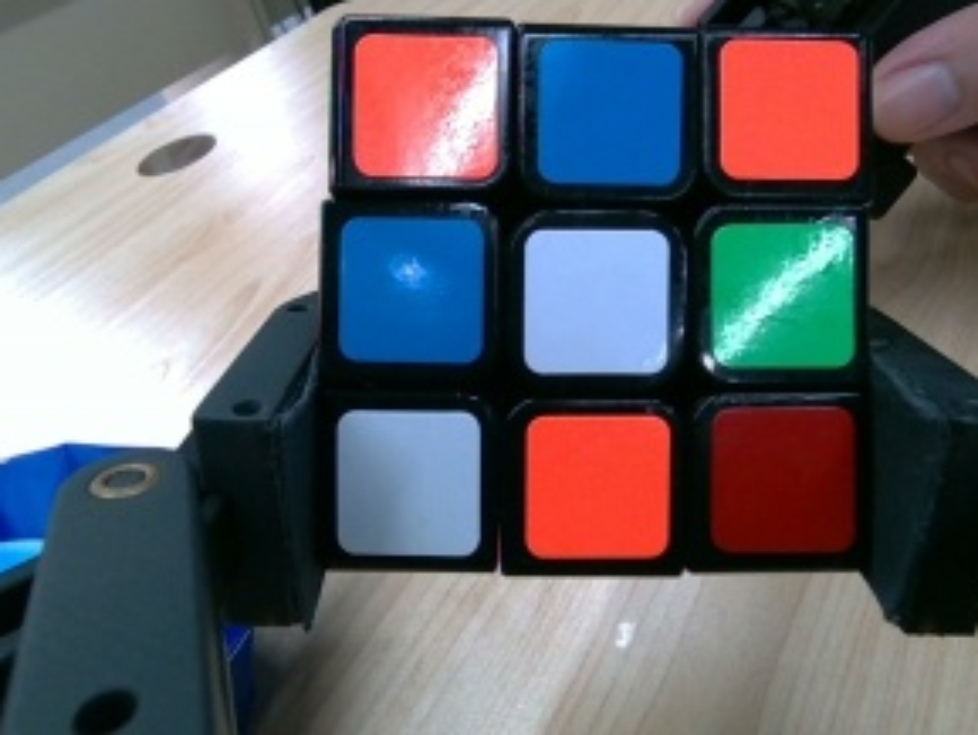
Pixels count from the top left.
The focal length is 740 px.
the scrambled multicoloured puzzle cube at (597, 248) depth value: 0.079 m.
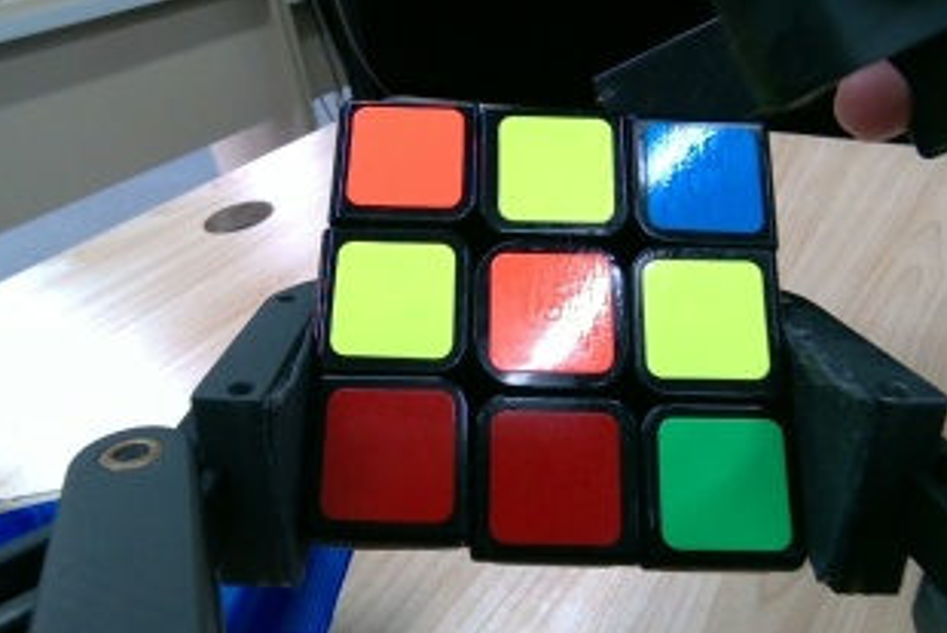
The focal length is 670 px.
the colour puzzle cube at (551, 408) depth value: 0.080 m.
